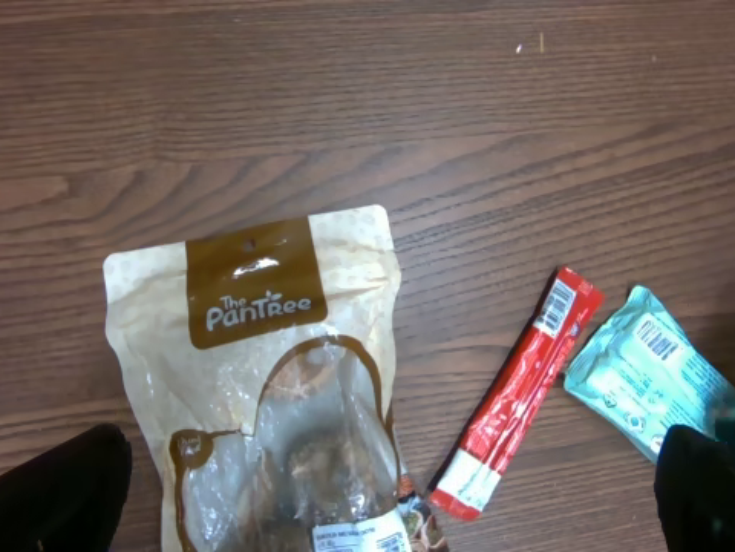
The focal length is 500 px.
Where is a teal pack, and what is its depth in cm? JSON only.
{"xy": [640, 376], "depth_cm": 29.0}
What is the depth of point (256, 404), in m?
0.25
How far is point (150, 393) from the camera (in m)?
0.26
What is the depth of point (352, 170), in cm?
29.5
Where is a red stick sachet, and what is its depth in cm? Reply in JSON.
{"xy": [501, 420], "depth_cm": 28.7}
